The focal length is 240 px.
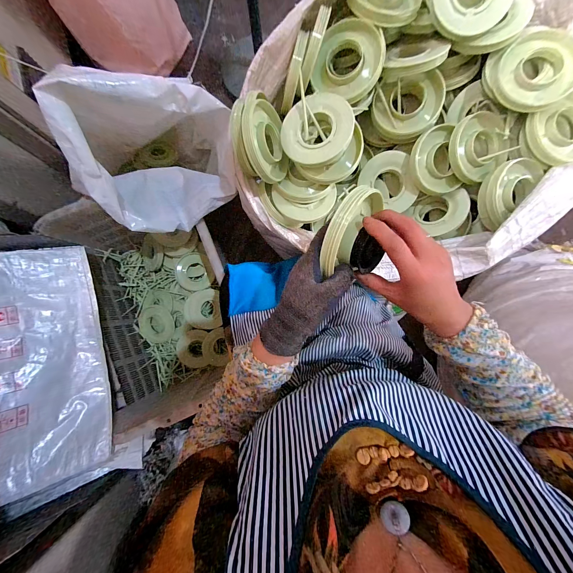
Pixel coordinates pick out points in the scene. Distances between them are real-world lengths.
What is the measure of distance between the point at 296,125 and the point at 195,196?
0.328 meters

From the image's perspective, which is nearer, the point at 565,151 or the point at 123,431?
the point at 565,151

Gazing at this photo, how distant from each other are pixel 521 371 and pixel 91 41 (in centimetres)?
145.7

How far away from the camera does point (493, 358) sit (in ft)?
0.918

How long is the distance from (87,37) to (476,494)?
4.798 feet

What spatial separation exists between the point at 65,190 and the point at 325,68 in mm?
885

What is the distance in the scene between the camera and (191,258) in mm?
836

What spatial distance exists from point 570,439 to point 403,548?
0.220 meters

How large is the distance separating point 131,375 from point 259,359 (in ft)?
2.104

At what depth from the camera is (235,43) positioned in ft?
3.395

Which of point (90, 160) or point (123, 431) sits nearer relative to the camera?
point (90, 160)

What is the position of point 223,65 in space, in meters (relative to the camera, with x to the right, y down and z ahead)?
(-0.273, -0.949, 1.046)

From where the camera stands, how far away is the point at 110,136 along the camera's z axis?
29.68 inches

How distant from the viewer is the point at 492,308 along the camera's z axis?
2.040 ft

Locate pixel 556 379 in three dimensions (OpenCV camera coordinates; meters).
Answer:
(0.447, 0.155, 0.404)

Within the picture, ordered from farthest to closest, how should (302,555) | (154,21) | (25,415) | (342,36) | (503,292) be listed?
1. (154,21)
2. (503,292)
3. (25,415)
4. (342,36)
5. (302,555)

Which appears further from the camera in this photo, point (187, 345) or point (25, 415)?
point (187, 345)

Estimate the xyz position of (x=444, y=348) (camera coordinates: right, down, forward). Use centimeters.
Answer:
(19.4, 7.6, 29.8)

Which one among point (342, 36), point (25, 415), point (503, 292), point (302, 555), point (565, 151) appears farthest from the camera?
point (503, 292)

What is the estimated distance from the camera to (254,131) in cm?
41.6

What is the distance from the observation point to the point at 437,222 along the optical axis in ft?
1.748

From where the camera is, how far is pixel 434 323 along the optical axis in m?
0.286

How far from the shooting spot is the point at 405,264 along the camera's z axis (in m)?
0.258
